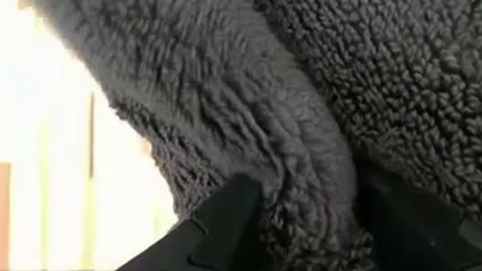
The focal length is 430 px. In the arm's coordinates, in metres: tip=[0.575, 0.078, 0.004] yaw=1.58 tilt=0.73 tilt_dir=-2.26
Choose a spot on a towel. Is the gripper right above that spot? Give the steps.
Towel: pixel (310, 181)
Spot straight below the gripper: (318, 182)
Error right in the picture ≈ 0.008 m
Error up in the picture ≈ 0.002 m
Picture right, in the arm's axes = (cos(yaw), sin(yaw)) = (cos(1.58), sin(1.58)) = (-0.009, 1.000)
Picture up, in the arm's axes = (-sin(yaw), cos(yaw)) = (-1.000, -0.009)
Move = error right × picture right + error up × picture up = 0.008 × (-0.009, 1.000) + 0.002 × (-1.000, -0.009) = (-0.002, 0.008) m
New position = tip + move = (0.575, 0.078) + (-0.002, 0.008) = (0.573, 0.086) m
Length of the move = √((-0.002)² + 0.008²) = 0.008 m
Lined up (within 0.02 m)? 0.008 < 0.02, so yes
